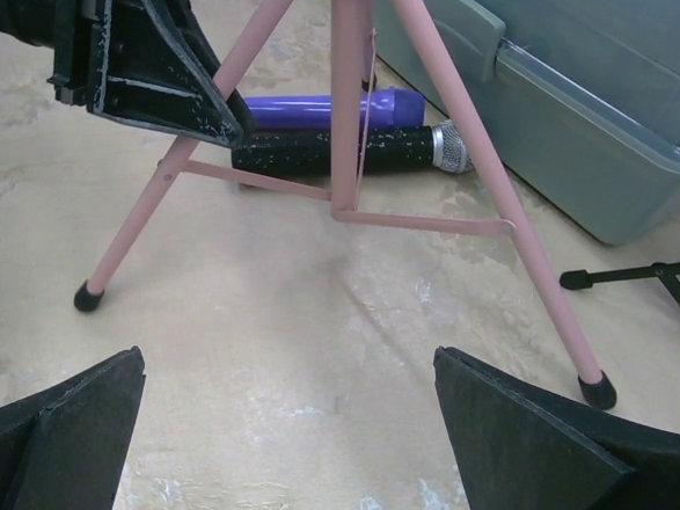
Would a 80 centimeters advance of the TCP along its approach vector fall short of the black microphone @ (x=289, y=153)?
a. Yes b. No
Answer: b
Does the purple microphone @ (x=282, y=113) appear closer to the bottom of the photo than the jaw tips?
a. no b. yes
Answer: a
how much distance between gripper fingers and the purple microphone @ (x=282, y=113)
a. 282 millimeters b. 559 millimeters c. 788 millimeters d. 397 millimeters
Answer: d
